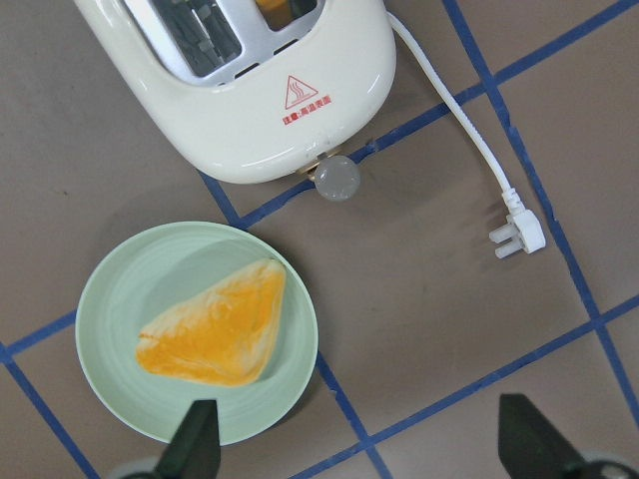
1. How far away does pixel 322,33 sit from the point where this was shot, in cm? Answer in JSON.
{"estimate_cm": 21.7}
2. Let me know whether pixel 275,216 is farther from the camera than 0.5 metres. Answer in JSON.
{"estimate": false}
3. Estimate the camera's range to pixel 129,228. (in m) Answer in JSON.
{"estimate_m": 0.389}
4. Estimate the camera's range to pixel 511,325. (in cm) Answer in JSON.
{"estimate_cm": 41.7}
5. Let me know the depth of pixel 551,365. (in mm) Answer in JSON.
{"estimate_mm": 426}
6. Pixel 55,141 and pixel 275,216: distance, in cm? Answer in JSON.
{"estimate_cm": 18.7}
